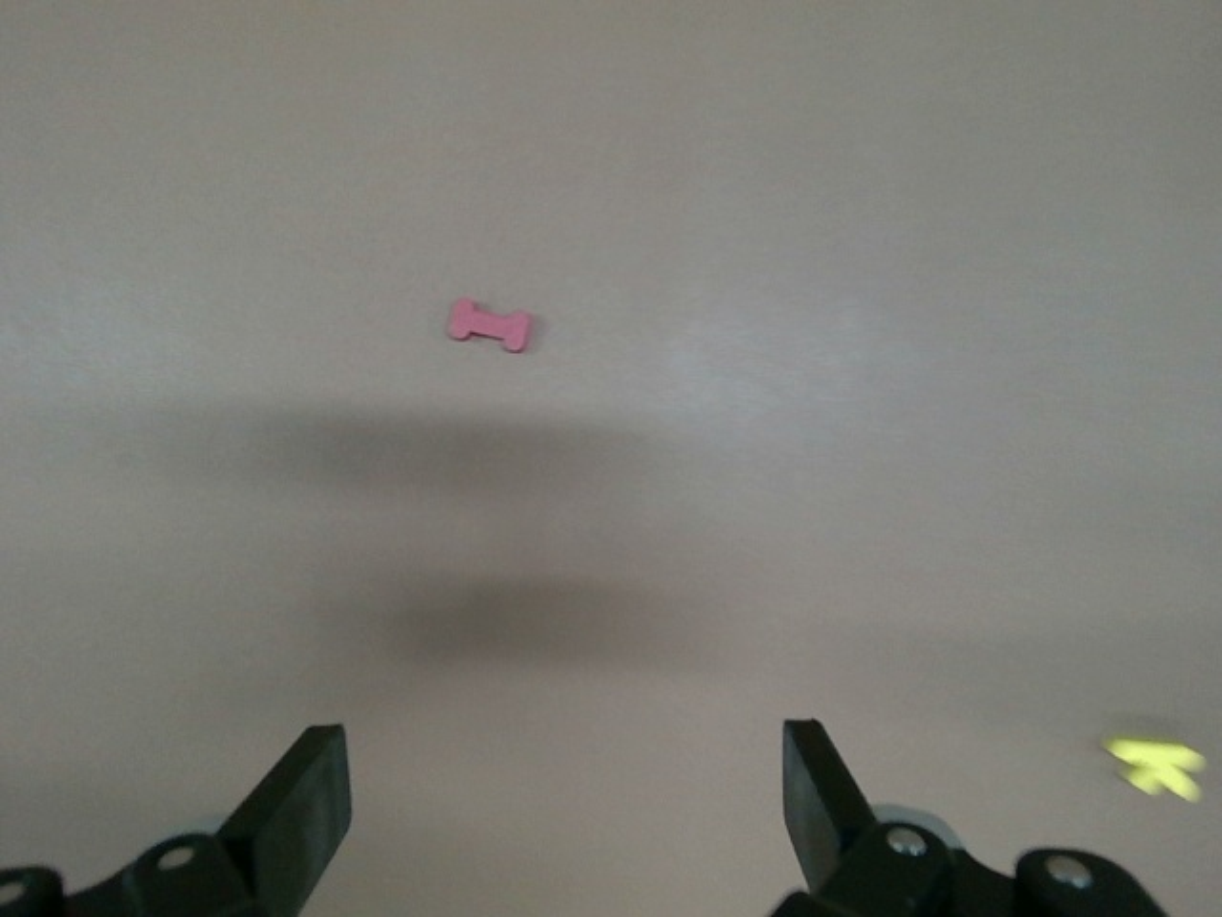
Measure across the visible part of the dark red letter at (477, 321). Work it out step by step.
Physical size ≈ 3.1 cm
Opposite edges: (451, 315), (527, 334)
Apparent size = √((527 - 451)² + (334 - 315)²) = 78 px
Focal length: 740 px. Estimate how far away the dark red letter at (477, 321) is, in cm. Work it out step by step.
Depth = focal length × physical size / apparent size = 740 × 3.1 / 78 = 29.4 cm
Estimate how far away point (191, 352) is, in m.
0.298
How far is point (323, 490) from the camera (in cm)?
30.1
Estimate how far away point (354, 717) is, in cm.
30.7
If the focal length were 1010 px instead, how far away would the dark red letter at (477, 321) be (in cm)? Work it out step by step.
Depth = focal length × physical size / apparent size = 1010 × 3.1 / 78 = 40.1 cm
